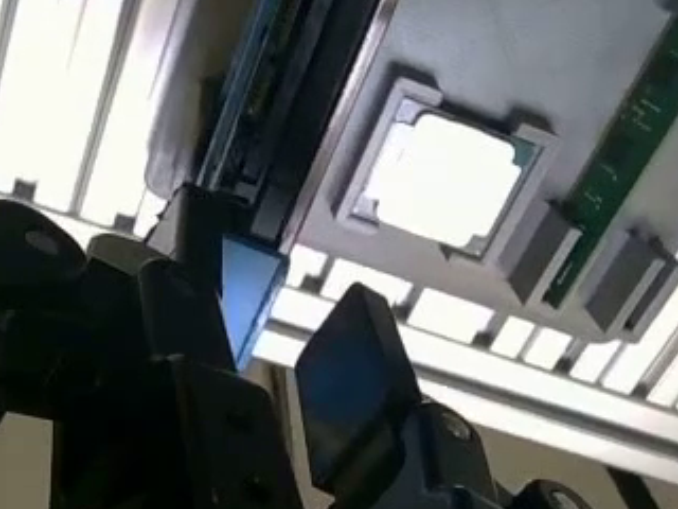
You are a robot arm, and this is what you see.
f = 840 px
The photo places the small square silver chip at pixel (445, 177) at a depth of 310 mm.
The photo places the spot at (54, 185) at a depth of 319 mm.
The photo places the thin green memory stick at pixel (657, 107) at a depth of 303 mm.
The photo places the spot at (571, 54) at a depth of 305 mm.
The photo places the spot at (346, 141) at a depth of 311 mm.
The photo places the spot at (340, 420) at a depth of 134 mm.
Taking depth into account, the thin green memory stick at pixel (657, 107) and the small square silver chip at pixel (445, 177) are 74 mm apart.
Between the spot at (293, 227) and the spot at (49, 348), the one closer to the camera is the spot at (49, 348).
